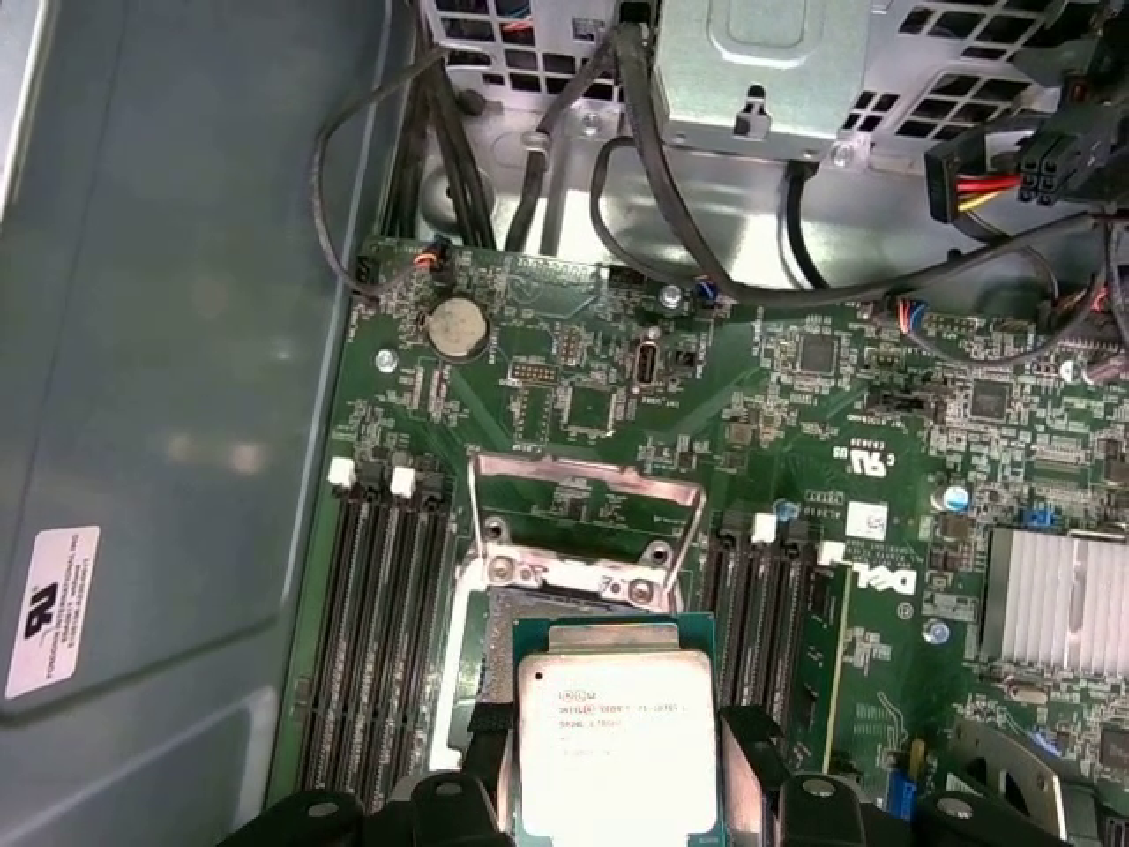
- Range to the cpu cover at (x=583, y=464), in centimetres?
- about 23.3 cm
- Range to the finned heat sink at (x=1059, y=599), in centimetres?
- about 21.3 cm
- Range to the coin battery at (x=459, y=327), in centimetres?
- about 23.7 cm
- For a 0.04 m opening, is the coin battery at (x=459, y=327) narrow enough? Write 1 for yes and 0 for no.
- 1
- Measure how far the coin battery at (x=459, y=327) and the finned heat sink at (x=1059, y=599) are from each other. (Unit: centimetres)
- about 20.9 cm
